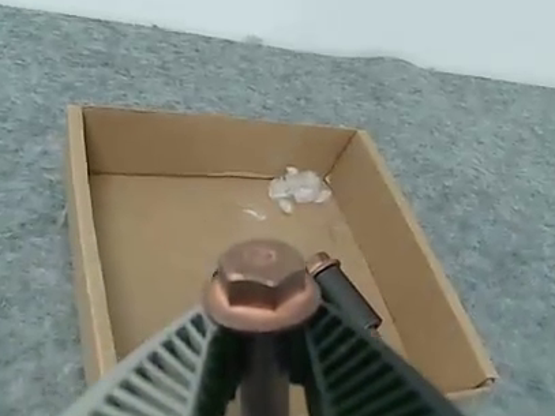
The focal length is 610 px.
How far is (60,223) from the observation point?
10.54 inches

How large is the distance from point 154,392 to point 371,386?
0.108ft

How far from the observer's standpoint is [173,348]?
0.104 metres

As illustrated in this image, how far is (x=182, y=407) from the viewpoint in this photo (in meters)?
0.091

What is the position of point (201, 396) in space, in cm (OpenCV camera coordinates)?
(-1.2, 2.9, 9.4)

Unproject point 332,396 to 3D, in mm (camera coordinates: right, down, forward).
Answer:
(8, 29, 93)

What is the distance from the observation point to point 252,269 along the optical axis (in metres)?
0.109

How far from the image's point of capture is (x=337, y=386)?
9.4 centimetres

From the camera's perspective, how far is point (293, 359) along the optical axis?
114 millimetres

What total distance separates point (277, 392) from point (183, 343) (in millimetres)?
26

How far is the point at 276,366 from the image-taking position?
114 millimetres

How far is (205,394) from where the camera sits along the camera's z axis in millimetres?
95

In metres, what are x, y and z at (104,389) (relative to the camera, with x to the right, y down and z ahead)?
(-0.026, 0.028, 0.094)

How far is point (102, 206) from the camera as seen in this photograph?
0.919 ft
